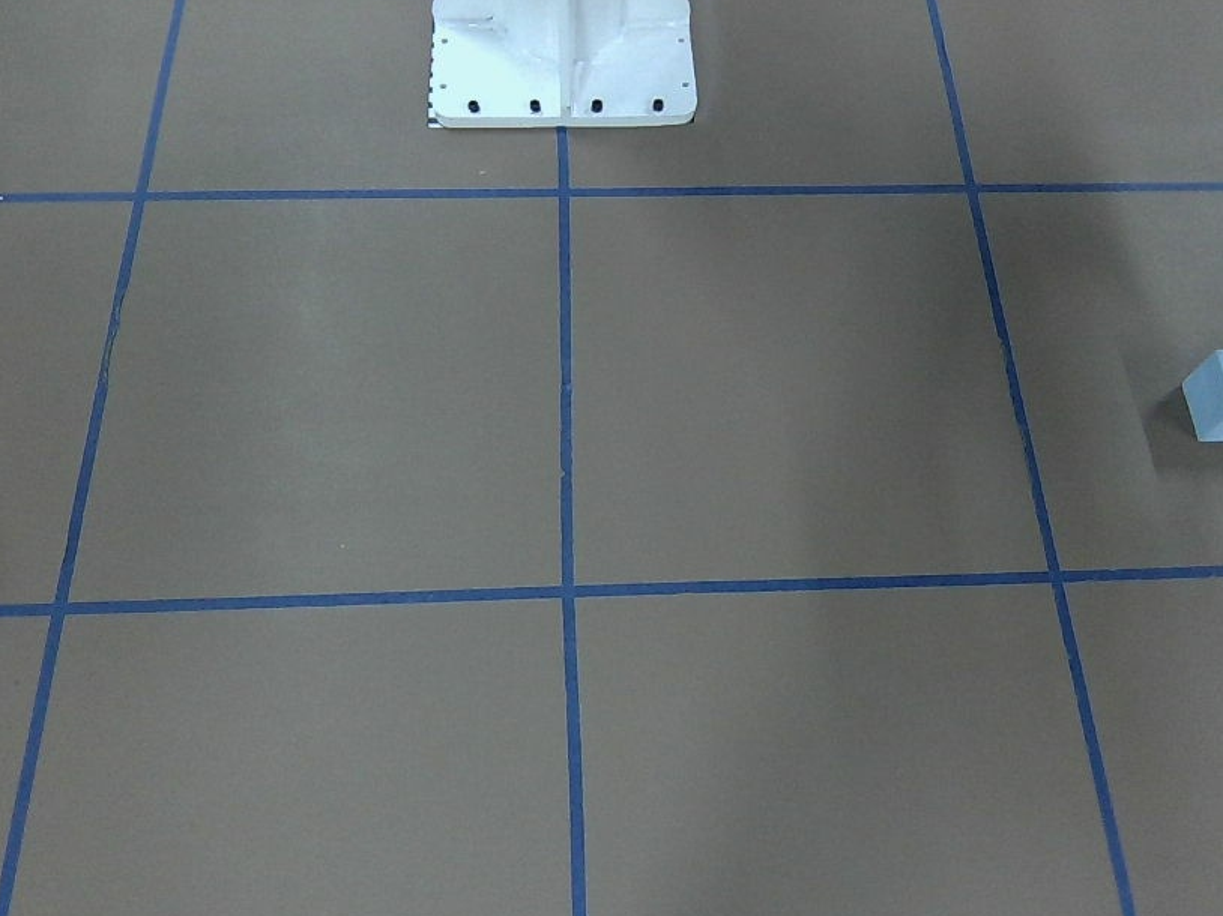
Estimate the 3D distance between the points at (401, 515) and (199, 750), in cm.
23.0
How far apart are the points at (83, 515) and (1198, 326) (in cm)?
99.5
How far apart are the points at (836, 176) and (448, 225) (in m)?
0.380
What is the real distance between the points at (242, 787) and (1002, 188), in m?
0.864
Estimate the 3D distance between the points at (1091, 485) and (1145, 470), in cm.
5.4
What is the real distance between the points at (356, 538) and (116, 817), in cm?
26.2
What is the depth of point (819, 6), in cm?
111.5
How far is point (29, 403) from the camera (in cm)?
88.3
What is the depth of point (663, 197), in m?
1.005
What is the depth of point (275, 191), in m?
0.976
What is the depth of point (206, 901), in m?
0.728
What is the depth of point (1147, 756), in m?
0.802
